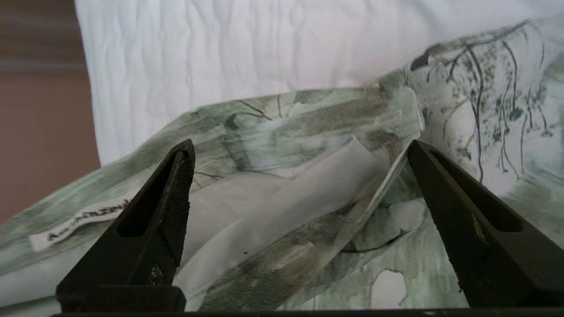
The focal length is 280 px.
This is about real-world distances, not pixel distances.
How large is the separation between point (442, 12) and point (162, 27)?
38.7 centimetres

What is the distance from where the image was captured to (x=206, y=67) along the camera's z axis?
361 mm

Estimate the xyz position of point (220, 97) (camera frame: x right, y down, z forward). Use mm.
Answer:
(-76, -76, 349)

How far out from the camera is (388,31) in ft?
0.68

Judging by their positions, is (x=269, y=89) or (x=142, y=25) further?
(x=142, y=25)

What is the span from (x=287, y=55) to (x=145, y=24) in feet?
1.01

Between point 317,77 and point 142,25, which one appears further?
point 142,25

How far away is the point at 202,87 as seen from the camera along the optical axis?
1.219 ft

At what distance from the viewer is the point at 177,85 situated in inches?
16.37

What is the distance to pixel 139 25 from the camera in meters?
0.46

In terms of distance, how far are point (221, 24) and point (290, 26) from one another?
0.11m

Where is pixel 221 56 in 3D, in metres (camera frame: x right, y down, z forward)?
(-0.073, -0.125, 0.340)

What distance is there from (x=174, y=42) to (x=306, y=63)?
9.51 inches

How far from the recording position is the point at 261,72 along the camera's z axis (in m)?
0.30

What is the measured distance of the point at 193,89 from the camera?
0.39 metres

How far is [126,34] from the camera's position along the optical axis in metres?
0.50

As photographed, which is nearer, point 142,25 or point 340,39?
point 340,39

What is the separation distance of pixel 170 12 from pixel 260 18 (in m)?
0.18

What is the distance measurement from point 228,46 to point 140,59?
24.4 cm

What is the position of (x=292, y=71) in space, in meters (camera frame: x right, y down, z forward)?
(0.010, -0.086, 0.275)

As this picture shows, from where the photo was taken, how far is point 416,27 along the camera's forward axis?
19.3 cm
